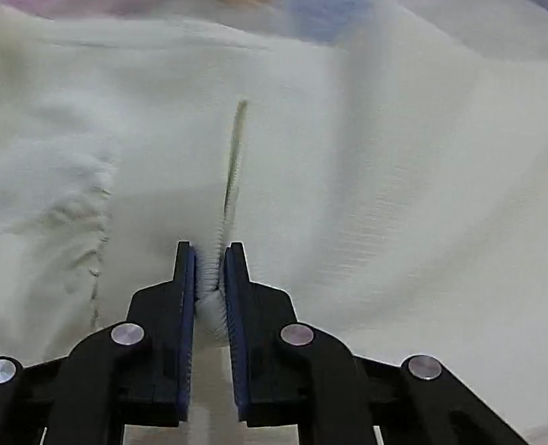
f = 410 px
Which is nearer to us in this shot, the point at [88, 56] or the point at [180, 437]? the point at [180, 437]
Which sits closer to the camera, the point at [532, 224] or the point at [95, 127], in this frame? the point at [532, 224]
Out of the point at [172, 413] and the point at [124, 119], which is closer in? the point at [172, 413]
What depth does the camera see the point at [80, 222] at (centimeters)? 22cm
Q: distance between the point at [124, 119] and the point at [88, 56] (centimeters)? 6cm
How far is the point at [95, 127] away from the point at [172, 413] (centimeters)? 22cm
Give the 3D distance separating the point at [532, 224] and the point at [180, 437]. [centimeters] 21cm
